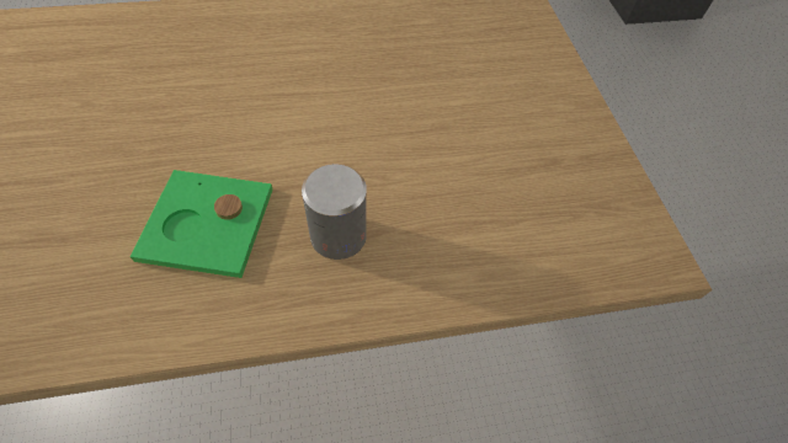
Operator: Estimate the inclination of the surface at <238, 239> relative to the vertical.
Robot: 90°.
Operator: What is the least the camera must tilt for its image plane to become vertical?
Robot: 57°.
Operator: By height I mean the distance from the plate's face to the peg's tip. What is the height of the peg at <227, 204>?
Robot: 0.9 cm.
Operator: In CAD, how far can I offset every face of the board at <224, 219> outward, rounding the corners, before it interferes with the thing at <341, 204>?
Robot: 6.9 cm.
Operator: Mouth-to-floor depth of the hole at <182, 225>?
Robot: 0.7 cm.
